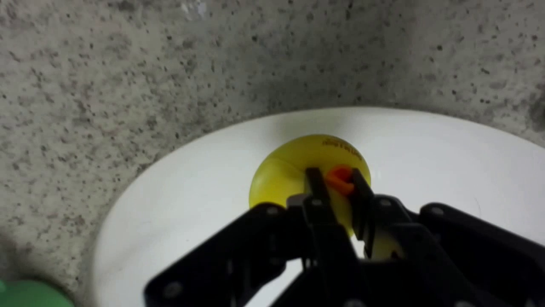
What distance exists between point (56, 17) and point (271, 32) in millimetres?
129

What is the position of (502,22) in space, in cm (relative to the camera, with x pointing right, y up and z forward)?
(11.6, 6.7, 15.9)

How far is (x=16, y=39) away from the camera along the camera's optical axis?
19.4cm

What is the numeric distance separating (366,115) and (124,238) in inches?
7.83

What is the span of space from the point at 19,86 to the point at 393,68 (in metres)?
0.233

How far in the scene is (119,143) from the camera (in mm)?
206

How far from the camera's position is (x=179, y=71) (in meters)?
0.186

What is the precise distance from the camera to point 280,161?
6.88 inches

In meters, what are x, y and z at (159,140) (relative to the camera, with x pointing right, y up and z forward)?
(-0.075, 0.008, 0.201)

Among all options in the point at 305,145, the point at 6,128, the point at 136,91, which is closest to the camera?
the point at 305,145

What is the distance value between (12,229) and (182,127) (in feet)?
0.551

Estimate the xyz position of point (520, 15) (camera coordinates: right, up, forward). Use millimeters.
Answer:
(123, 69, 157)

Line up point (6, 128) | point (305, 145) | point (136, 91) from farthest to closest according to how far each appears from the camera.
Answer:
1. point (6, 128)
2. point (136, 91)
3. point (305, 145)

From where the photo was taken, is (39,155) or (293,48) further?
(39,155)

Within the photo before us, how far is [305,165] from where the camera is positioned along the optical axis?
6.67 inches

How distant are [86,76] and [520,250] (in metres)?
0.231

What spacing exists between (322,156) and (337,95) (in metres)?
0.037

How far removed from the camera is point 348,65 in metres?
0.173

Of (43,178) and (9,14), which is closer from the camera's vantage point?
(9,14)

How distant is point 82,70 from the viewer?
19.4 cm

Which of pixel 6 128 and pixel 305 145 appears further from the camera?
pixel 6 128

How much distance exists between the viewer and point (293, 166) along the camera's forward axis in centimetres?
17.2

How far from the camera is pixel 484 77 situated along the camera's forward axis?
167 millimetres
